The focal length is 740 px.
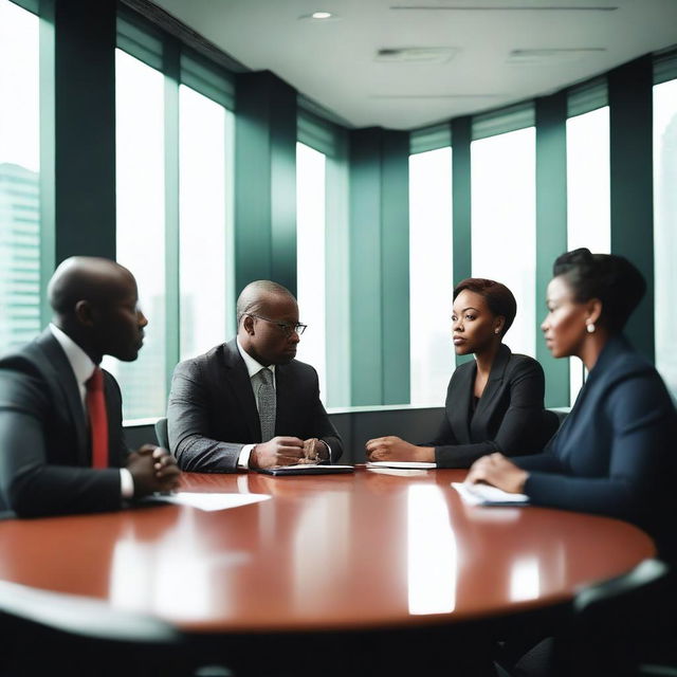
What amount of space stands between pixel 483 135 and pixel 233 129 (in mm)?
2351

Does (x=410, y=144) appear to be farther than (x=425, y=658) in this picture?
Yes

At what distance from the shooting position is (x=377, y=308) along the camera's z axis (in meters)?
7.09

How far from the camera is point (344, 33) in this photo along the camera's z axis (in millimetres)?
5066

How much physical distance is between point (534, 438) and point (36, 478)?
2046 mm

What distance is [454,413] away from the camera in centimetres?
345

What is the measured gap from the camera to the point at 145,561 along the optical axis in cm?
138

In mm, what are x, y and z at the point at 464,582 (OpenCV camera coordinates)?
(216, 416, 1257)

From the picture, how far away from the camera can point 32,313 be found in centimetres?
400

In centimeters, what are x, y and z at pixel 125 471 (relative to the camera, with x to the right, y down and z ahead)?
(-54, 33, 186)

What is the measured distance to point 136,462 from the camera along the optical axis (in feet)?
6.20

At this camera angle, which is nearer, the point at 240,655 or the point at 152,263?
the point at 240,655

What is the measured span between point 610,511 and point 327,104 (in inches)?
212

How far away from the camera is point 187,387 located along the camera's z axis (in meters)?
2.96

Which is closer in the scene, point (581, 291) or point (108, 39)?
point (581, 291)

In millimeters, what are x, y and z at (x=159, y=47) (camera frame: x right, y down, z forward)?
(-1195, -1942, 4906)

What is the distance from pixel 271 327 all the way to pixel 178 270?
2202mm

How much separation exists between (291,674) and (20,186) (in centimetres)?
350

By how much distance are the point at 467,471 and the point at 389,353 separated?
429cm

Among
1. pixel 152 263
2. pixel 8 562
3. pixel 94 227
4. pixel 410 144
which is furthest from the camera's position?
pixel 410 144

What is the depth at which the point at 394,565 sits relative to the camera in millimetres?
1360

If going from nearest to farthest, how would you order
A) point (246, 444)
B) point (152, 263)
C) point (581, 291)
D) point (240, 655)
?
point (240, 655)
point (581, 291)
point (246, 444)
point (152, 263)

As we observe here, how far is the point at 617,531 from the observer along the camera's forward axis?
166 cm
